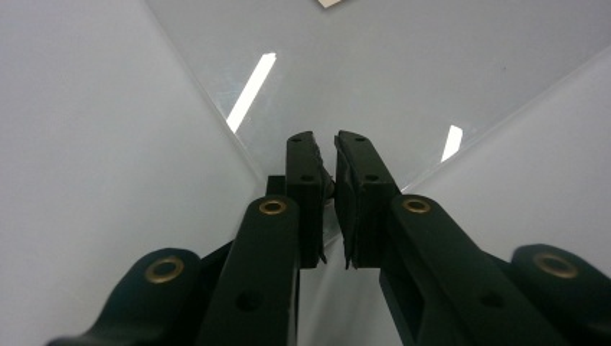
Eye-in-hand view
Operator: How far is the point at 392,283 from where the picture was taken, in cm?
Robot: 7.8 centimetres
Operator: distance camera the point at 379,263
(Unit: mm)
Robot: 87 millimetres
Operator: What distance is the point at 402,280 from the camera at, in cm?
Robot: 7.4 centimetres
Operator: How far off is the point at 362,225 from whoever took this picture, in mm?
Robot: 83 millimetres
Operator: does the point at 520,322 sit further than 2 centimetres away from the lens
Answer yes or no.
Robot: Yes
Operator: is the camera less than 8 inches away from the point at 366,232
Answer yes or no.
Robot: Yes
